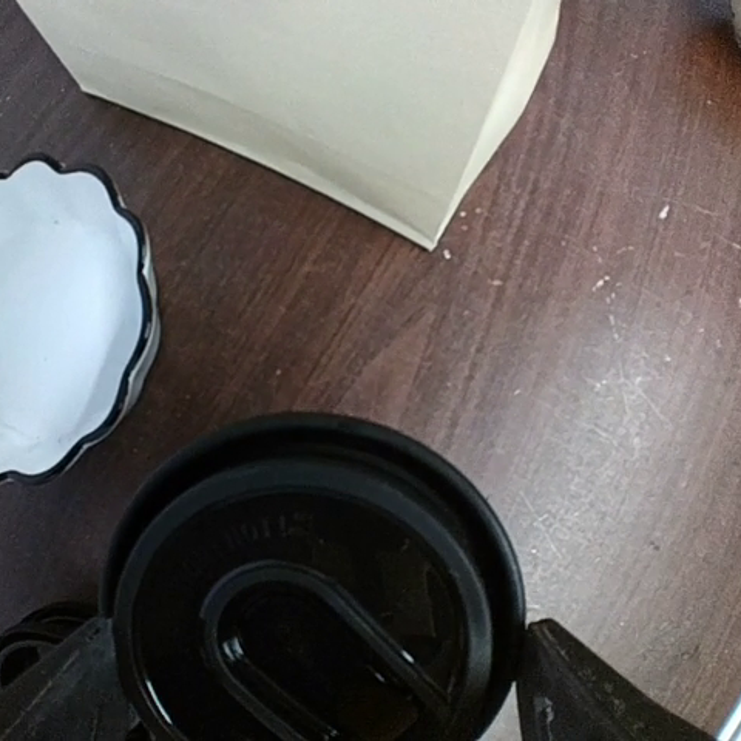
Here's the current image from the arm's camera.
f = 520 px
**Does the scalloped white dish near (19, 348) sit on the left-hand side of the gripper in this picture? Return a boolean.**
true

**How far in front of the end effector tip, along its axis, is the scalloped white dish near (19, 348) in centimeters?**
Still 14.1 cm.

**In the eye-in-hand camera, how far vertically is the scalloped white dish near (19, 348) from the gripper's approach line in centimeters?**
Move 1.3 cm up.

